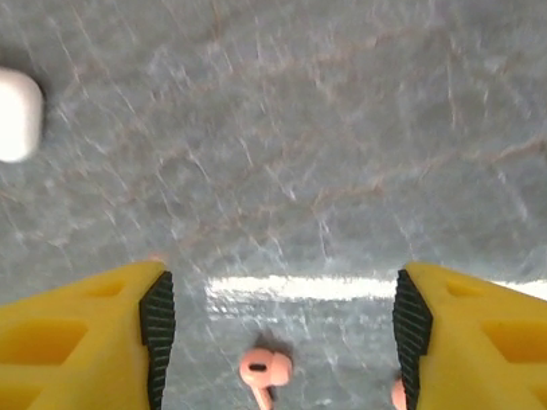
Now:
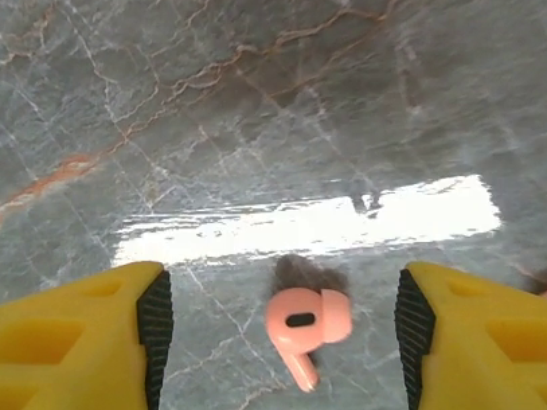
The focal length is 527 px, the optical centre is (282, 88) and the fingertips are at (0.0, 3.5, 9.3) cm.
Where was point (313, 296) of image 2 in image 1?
[269, 354]
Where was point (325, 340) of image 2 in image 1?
[272, 383]
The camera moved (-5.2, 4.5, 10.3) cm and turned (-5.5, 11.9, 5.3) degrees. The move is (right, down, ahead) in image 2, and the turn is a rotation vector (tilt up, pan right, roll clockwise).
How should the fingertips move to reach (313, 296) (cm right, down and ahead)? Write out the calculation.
In image 1: (269, 354)
Lens distortion: small
Corrected for the turn = (269, 354) rotated by (5.5, -11.9, -5.3) degrees = (183, 303)
Shift in x = 183 - 313 = -130 px
Pixels from centre = 183 - 282 = -99 px
Depth = (focal length * move right - pixels from centre * move ahead) / shift = (527 * (-5.2) - (-99) * 10.3) / (-130) = (-2740.4 - (-1019.7)) / (-130) = -1720.7 / (-130) = 13.2 cm
Right of the camera = (x - centre x) * depth / focal length = (313 - 282) * 13.2 / 527 = 0.8 cm
Down from the camera = (y - centre y) * depth / focal length = (296 - 88) * 13.2 / 527 = 5.2 cm
Offset = (right, down, depth) - fingertips = (0.8, 5.2, 13.2) - (0.0, 3.5, 9.3) = (0.8, 1.7, 3.9) cm
Between the fingers? no
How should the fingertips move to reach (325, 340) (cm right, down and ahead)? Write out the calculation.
In image 1: (272, 383)
Lens distortion: small
Corrected for the turn = (272, 383) rotated by (5.5, -11.9, -5.3) degrees = (188, 329)
Shift in x = 188 - 325 = -137 px
Pixels from centre = 188 - 282 = -94 px
Depth = (focal length * move right - pixels from centre * move ahead) / shift = (527 * (-5.2) - (-94) * 10.3) / (-137) = (-2740.4 - (-968.2)) / (-137) = -1772.2 / (-137) = 12.9 cm
Right of the camera = (x - centre x) * depth / focal length = (325 - 282) * 12.9 / 527 = 1.1 cm
Down from the camera = (y - centre y) * depth / focal length = (340 - 88) * 12.9 / 527 = 6.2 cm
Offset = (right, down, depth) - fingertips = (1.1, 6.2, 12.9) - (0.0, 3.5, 9.3) = (1.1, 2.7, 3.6) cm
Between the fingers? no
